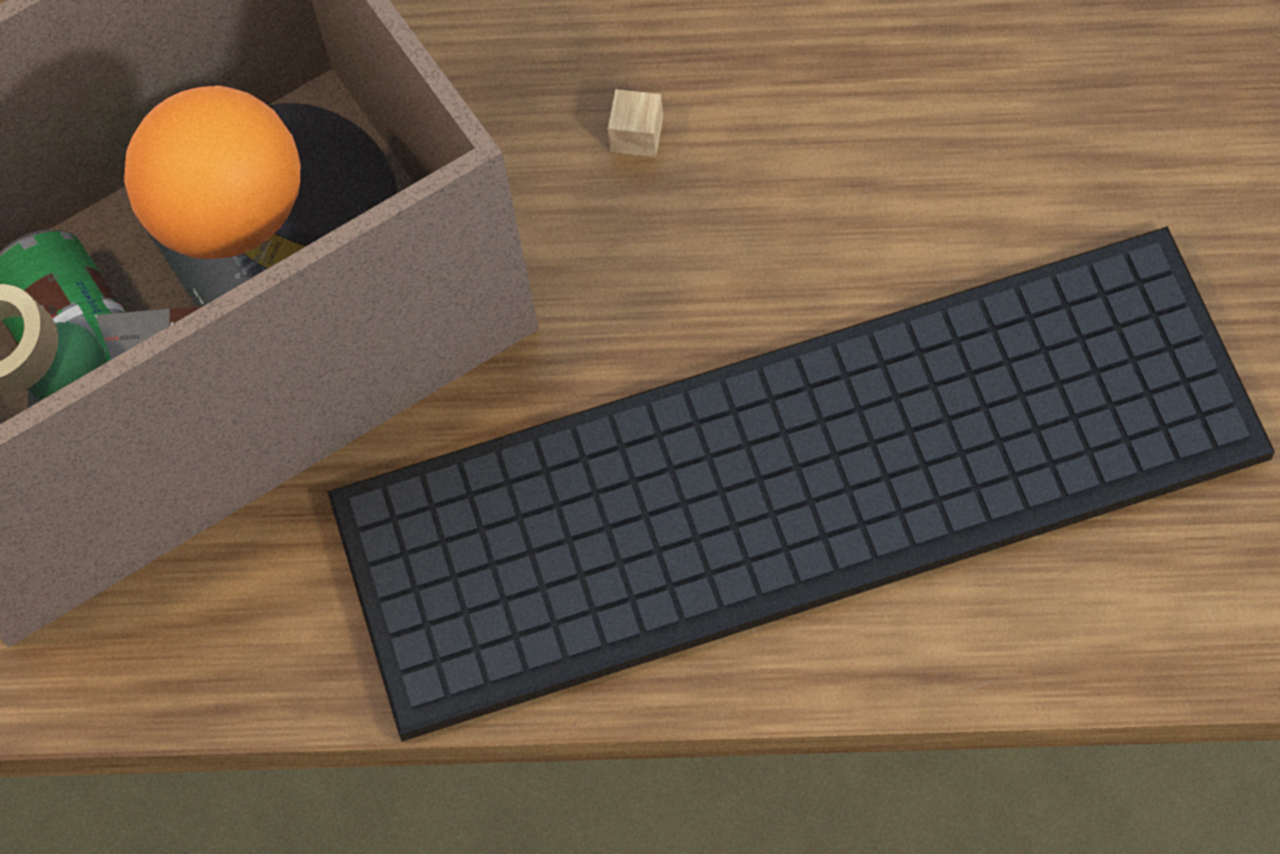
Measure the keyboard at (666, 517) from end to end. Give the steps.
Actual span ≈ 43.2 cm
Opposite edges: (364, 616), (1220, 338)
Span in pixels = √((1220 - 364)² + (616 - 338)²) = 900 px
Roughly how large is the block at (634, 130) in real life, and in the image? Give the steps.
Actual span ≈ 3.1 cm
Opposite edges: (632, 153), (638, 92)
Span in pixels = √((638 - 632)² + (153 - 92)²) = 61 px
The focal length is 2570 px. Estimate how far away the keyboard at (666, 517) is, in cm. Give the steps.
Depth = focal length × actual span / span in pixels = 2570 × 43.2 / 900 = 123.4 cm
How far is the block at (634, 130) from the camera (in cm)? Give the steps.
Depth = focal length × actual span / span in pixels = 2570 × 3.1 / 61 = 130.6 cm
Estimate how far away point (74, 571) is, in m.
1.206
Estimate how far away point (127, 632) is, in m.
1.227
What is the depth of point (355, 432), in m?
1.258
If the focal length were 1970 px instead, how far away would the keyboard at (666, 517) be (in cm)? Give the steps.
Depth = focal length × actual span / span in pixels = 1970 × 43.2 / 900 = 94.6 cm
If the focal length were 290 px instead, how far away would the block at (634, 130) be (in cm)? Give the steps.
Depth = focal length × actual span / span in pixels = 290 × 3.1 / 61 = 14.7 cm
